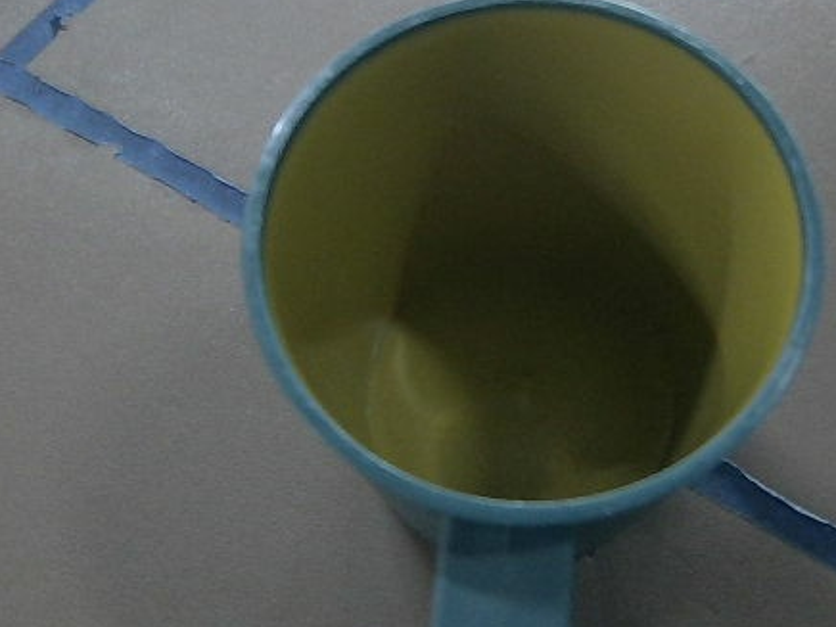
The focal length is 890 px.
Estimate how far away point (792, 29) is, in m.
0.27
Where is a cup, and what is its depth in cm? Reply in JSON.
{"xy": [534, 238], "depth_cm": 20.8}
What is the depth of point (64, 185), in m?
0.23
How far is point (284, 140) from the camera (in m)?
0.13
